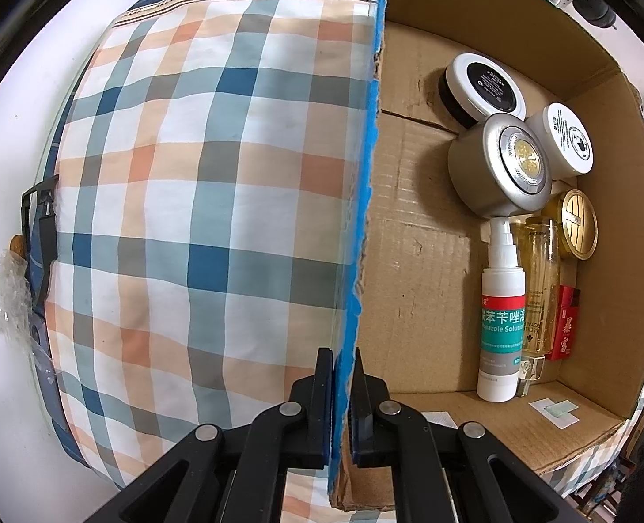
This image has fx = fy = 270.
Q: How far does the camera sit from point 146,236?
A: 7.0 in.
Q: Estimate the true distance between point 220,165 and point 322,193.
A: 3.0 in.
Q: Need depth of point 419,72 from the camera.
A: 7.0 in.
